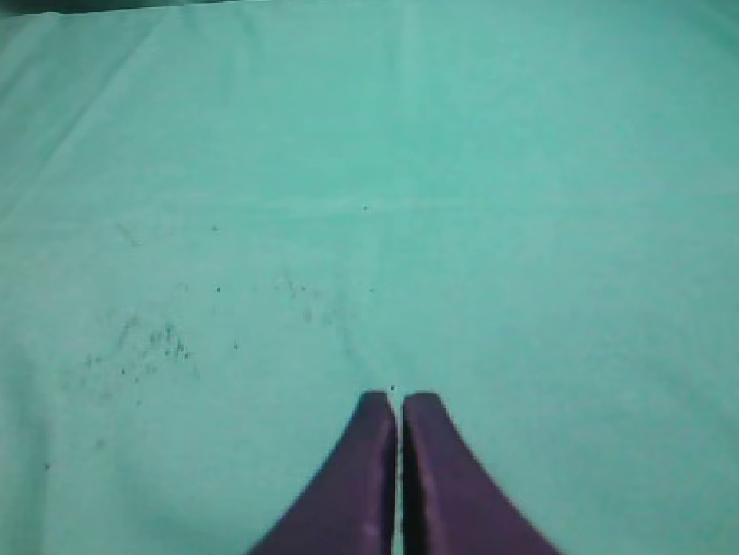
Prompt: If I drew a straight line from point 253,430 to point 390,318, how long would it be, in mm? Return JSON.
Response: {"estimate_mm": 80}

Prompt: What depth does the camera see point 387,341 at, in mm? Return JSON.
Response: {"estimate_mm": 322}

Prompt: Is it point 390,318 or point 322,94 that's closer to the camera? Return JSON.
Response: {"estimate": "point 390,318"}

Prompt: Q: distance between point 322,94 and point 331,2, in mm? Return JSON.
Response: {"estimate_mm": 177}

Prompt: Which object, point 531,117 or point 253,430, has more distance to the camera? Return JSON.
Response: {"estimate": "point 531,117"}

